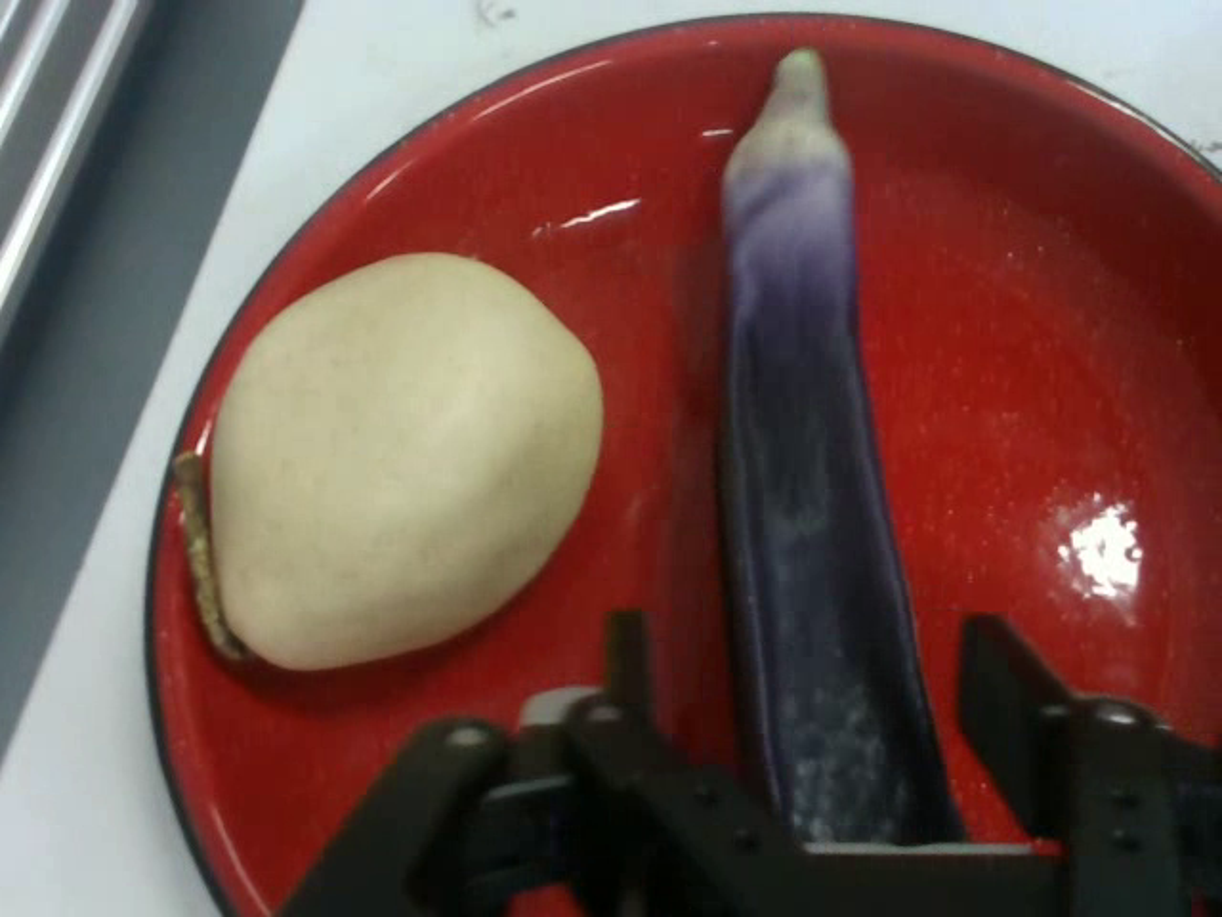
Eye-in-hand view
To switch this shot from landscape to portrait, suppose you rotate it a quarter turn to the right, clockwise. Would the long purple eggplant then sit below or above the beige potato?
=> below
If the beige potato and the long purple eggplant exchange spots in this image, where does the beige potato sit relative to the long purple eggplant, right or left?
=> right
